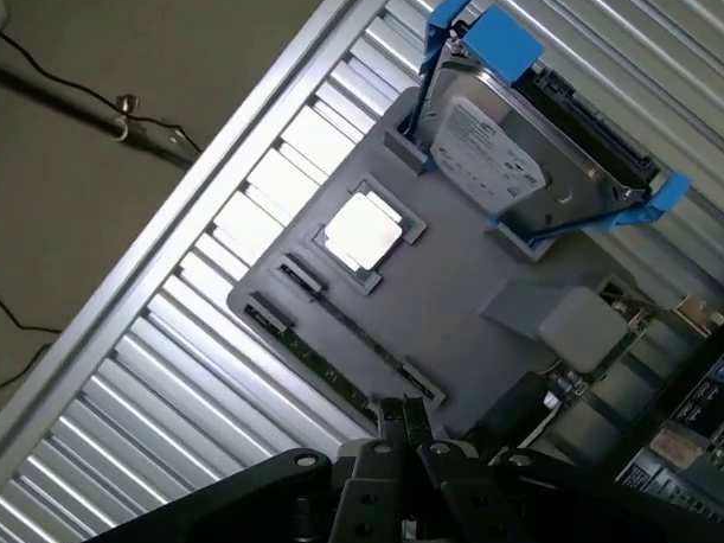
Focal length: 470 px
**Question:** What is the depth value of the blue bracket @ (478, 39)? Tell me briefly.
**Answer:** Approximately 17.6 cm.

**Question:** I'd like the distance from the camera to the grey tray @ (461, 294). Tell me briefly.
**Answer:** Roughly 33.1 cm.

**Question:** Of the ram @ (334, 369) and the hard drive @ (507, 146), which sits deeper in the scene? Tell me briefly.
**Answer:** The ram, by depth.

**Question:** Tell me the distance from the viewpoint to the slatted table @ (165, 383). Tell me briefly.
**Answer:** Roughly 34.5 cm.

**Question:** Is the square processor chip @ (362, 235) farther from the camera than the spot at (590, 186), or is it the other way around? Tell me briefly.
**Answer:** The more distant is the square processor chip @ (362, 235).

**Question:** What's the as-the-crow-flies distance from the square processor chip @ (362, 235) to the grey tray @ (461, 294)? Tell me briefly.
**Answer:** Around 8.2 cm.

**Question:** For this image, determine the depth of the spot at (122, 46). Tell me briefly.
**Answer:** Approximately 112.3 cm.

